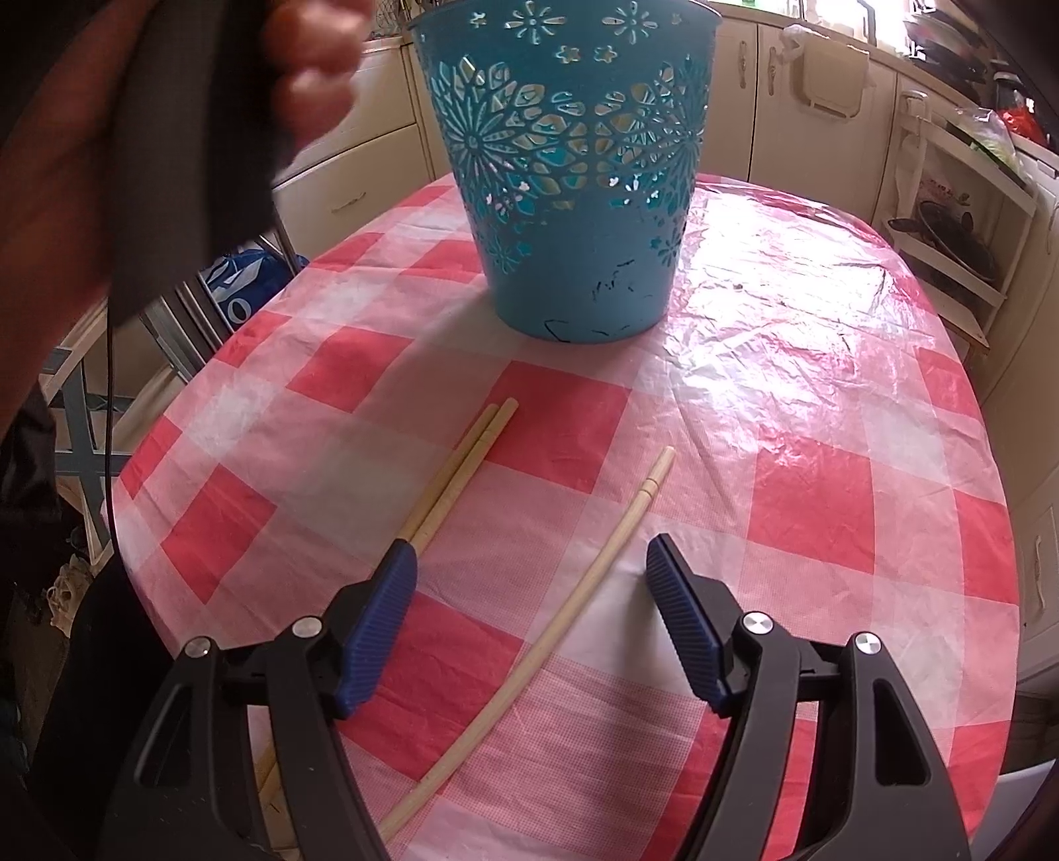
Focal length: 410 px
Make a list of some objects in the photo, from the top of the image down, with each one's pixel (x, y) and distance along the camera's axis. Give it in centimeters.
1. white kitchen cabinet: [439, 165]; 122.9 cm
2. white kitchen cabinet: [327, 202]; 96.9 cm
3. blue plastic bag: [241, 283]; 51.5 cm
4. wooden chopstick: [438, 499]; 14.3 cm

